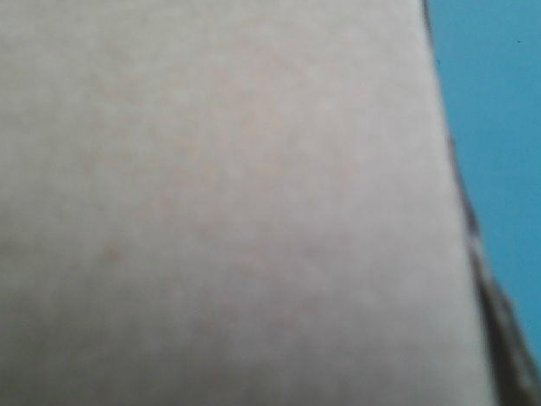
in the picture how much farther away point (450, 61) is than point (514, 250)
5.1 cm

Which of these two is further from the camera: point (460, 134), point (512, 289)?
point (460, 134)

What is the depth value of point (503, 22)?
28.5 cm

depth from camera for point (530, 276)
21.9 cm

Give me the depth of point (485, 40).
28.0 cm

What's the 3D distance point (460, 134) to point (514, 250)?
7.3 cm

